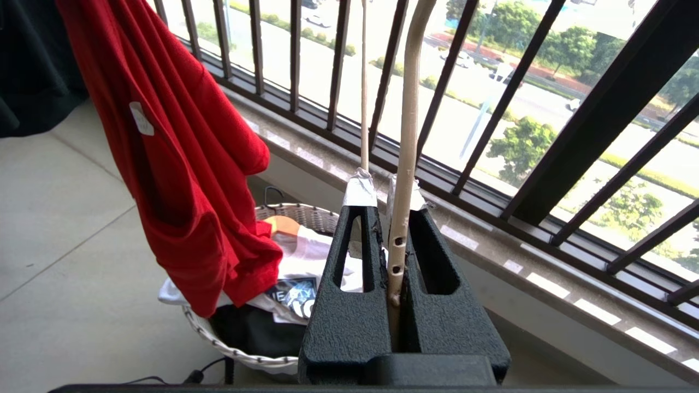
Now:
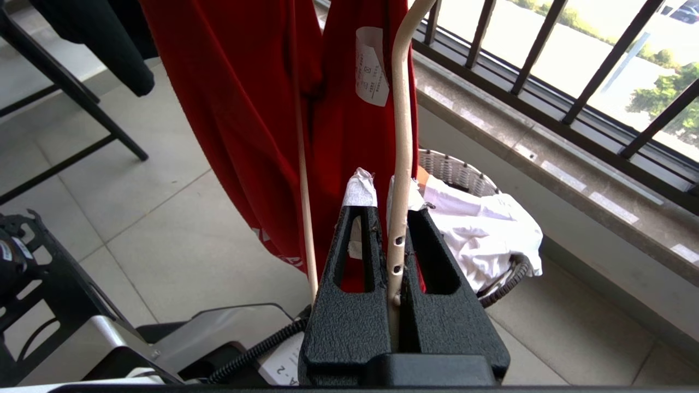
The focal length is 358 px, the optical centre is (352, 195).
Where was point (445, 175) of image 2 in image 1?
[317, 224]
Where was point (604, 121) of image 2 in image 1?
[437, 167]
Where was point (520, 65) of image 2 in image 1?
[370, 125]
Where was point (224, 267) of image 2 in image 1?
[96, 352]
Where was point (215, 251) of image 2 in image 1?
[85, 336]
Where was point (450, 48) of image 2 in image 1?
[312, 114]
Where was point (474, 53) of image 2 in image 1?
[332, 117]
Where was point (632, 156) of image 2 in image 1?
[460, 193]
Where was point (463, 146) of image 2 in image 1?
[335, 197]
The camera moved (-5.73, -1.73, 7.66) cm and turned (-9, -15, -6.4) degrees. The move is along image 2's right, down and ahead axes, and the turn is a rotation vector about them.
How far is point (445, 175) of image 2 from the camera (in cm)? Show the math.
In image 1: (317, 224)
Lens distortion: small
With the camera's turn undone = (317, 224) rotated by (9, 15, 6.4) degrees = (411, 169)
Parallax in x = 411 - 445 = -34 px
Pixels from centre = 411 - 352 = 59 px
Depth = (focal length * move right - pixels from centre * move ahead) / parallax = (358 * (-5.73) - 59 * 7.66) / (-34) = (-2051.34 - 451.94) / (-34) = -2503.28 / (-34) = 73.6 cm
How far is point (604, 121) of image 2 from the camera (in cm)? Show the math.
In image 1: (437, 167)
Lens distortion: small
With the camera's turn undone = (437, 167) rotated by (9, 15, 6.4) degrees = (555, 120)
Parallax in x = 555 - 604 = -49 px
Pixels from centre = 555 - 352 = 203 px
Depth = (focal length * move right - pixels from centre * move ahead) / parallax = (358 * (-5.73) - 203 * 7.66) / (-49) = (-2051.34 - 1554.98) / (-49) = -3606.32 / (-49) = 73.6 cm
